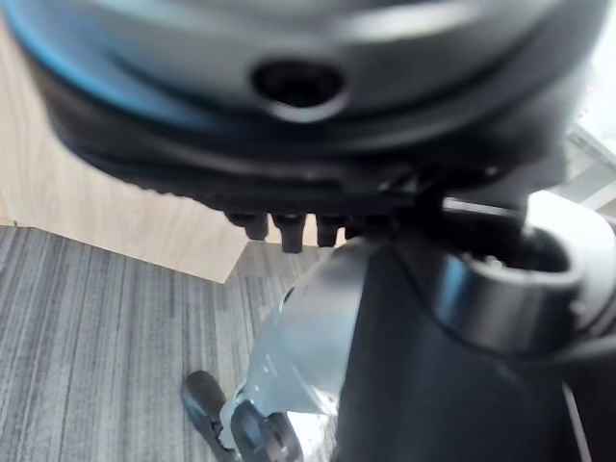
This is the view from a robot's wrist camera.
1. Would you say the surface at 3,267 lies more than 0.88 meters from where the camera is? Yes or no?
No.
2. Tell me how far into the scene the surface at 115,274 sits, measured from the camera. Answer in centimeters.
59.7 centimeters.
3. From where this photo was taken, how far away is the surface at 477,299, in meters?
0.055 meters.
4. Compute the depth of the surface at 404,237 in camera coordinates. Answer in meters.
0.061 meters.
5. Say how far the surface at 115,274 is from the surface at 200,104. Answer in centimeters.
67.4 centimeters.
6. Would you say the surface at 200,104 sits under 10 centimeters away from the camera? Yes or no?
Yes.
